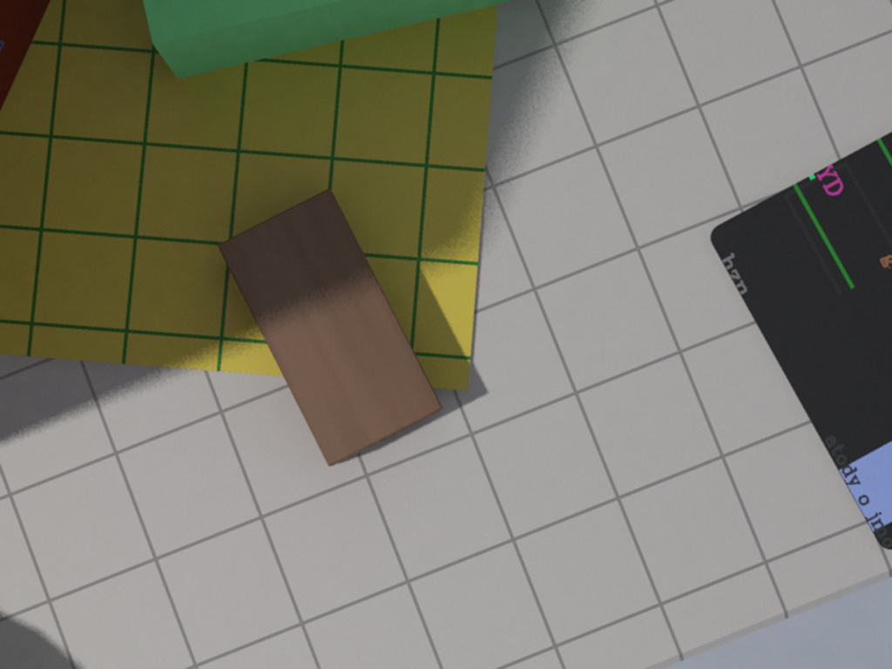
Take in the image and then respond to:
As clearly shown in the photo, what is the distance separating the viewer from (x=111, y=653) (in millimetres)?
337

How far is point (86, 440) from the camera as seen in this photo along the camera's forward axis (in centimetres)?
34.0

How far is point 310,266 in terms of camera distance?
1.076 ft

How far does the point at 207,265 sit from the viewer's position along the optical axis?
1.123 feet

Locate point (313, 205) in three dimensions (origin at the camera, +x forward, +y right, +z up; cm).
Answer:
(32.9, -3.0, 2.9)

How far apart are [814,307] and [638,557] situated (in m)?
0.072

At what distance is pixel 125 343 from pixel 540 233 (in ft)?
0.332

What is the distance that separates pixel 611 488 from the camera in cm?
34.0

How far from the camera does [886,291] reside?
0.342 meters

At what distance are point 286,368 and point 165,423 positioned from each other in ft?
0.118

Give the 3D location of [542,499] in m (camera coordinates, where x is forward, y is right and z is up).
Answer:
(0.339, 0.022, -0.039)

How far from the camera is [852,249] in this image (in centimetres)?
34.3

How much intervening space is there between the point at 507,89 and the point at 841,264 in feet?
0.293

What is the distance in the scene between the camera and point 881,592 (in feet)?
3.945
